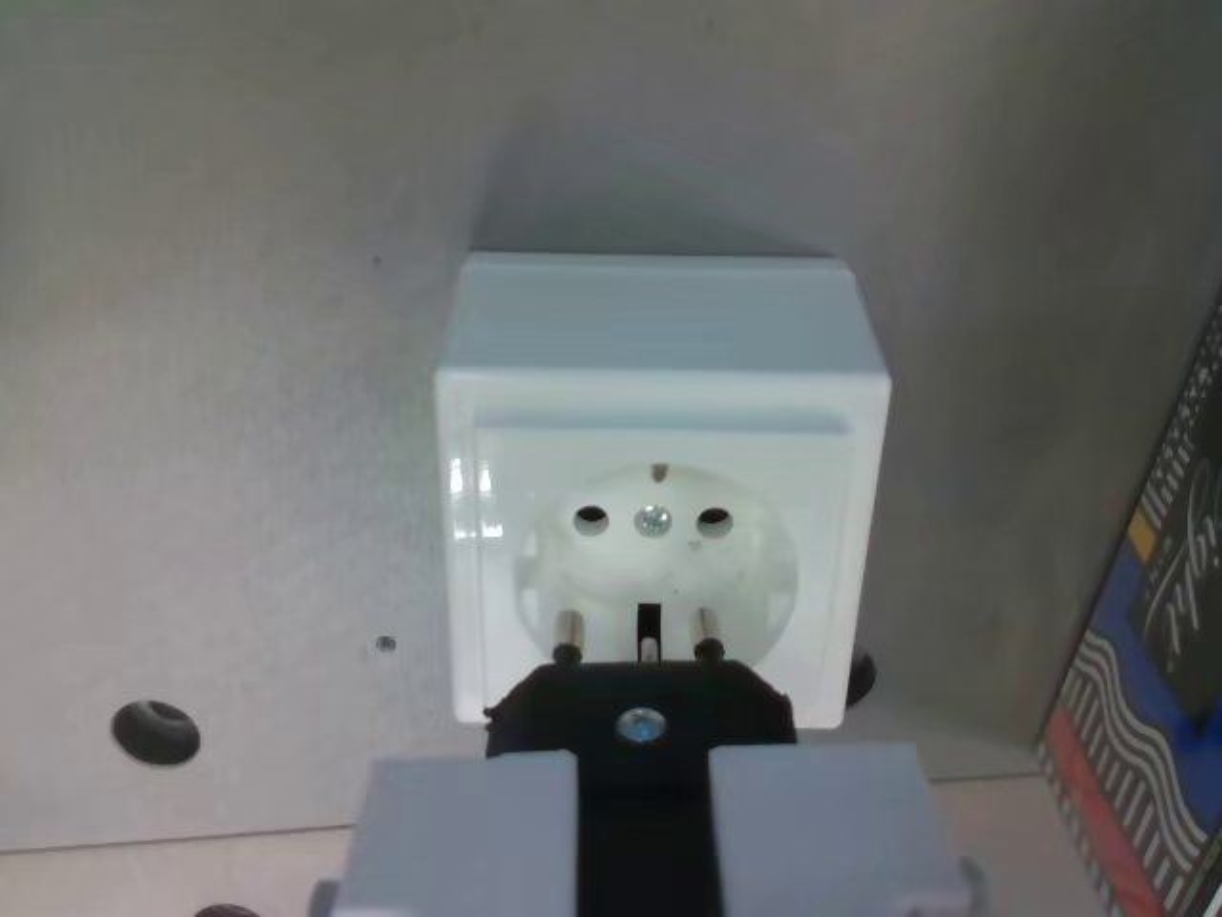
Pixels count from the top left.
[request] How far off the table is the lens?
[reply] 18.3cm
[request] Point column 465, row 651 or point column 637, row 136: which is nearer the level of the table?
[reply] Point column 637, row 136
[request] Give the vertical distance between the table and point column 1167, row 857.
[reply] 5.2cm
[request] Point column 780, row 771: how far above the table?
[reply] 10.5cm
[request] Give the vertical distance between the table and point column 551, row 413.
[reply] 4.6cm
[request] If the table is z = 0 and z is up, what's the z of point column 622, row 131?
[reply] 0.0cm
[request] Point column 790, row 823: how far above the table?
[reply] 11.1cm
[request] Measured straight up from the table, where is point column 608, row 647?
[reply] 3.9cm
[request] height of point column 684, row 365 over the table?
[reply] 4.0cm
